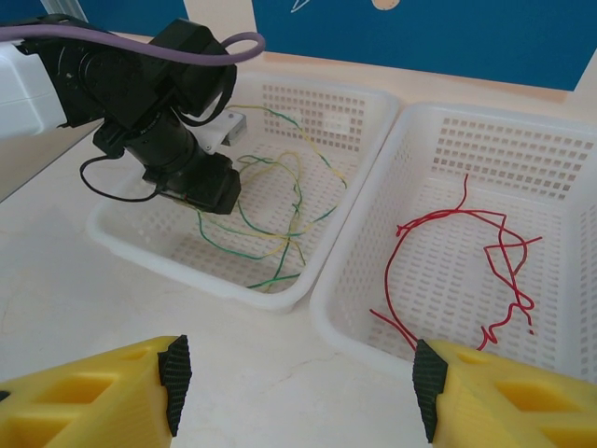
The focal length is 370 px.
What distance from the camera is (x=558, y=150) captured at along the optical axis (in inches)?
16.72

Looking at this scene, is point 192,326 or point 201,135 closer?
point 201,135

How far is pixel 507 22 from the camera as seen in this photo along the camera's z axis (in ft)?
1.296

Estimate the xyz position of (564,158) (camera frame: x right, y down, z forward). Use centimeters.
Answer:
(31.5, -7.7, 42.6)

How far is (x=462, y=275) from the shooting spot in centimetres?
41.1

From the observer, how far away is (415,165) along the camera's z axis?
0.496 metres

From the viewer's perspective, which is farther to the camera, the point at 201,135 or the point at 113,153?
the point at 201,135

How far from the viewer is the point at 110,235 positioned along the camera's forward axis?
0.378m

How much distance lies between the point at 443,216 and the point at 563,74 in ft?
0.664

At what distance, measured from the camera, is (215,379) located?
37.3 cm

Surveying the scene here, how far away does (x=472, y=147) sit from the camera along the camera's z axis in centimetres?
46.7

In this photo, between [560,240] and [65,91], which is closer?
[65,91]

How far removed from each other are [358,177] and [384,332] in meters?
0.164

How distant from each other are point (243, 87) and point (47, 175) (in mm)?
371

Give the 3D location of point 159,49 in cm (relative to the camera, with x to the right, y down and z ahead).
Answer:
(-9.7, -12.4, 25.9)

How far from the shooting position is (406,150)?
1.497 feet

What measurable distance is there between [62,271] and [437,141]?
20.76 inches

